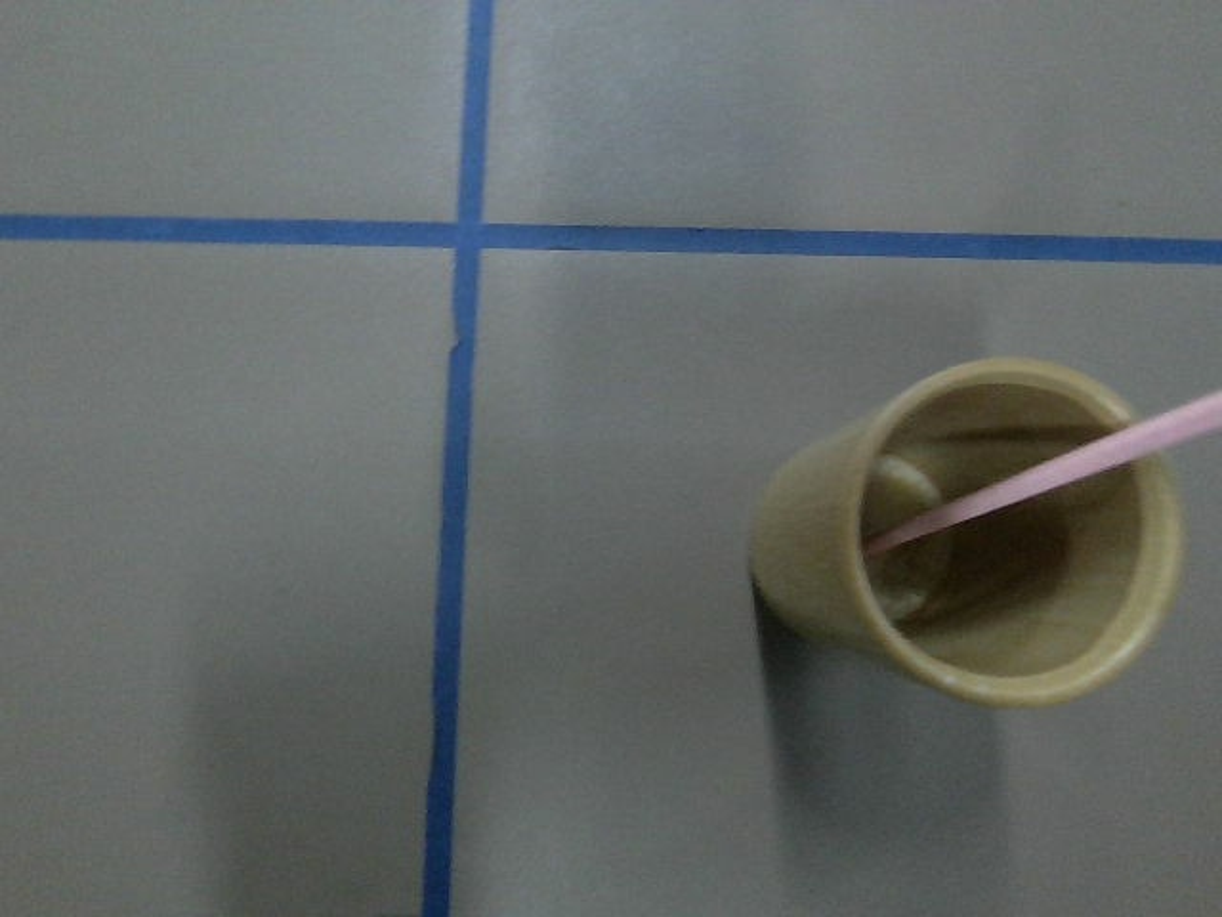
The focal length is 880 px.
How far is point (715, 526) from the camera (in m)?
0.34
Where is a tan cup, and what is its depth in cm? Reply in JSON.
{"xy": [1020, 606], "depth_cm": 26.0}
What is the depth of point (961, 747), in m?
0.33
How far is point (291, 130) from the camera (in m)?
0.35
